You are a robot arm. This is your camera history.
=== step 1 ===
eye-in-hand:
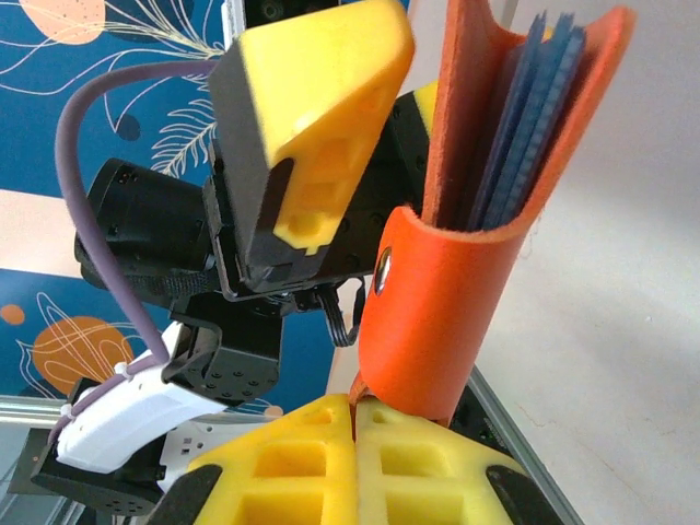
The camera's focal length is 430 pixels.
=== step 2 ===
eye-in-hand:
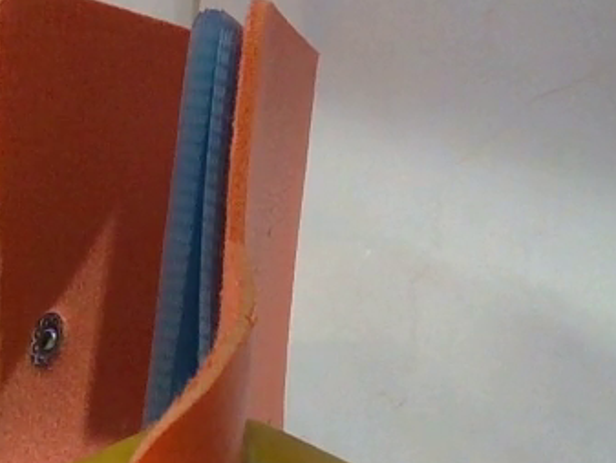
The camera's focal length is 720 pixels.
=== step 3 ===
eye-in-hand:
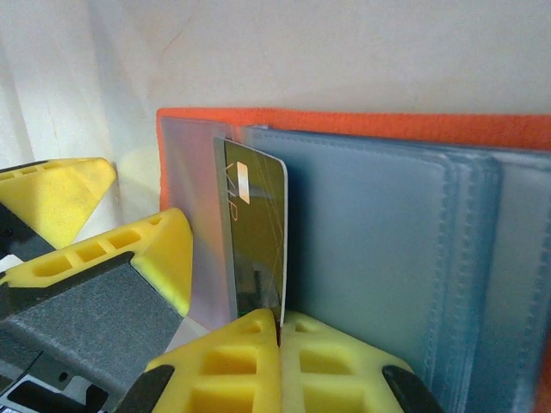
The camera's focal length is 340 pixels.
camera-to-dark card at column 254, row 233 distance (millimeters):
100
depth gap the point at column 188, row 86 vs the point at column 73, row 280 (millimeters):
24
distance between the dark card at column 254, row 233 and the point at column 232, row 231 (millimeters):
16
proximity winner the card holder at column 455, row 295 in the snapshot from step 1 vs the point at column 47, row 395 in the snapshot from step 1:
card holder at column 455, row 295 in the snapshot from step 1
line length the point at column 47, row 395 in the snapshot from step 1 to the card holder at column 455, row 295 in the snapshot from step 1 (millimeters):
871
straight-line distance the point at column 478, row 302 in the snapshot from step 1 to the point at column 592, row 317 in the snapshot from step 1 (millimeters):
332
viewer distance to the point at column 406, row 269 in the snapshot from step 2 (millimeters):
335
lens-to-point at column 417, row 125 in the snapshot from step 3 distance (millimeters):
64
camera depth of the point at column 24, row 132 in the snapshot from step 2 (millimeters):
98
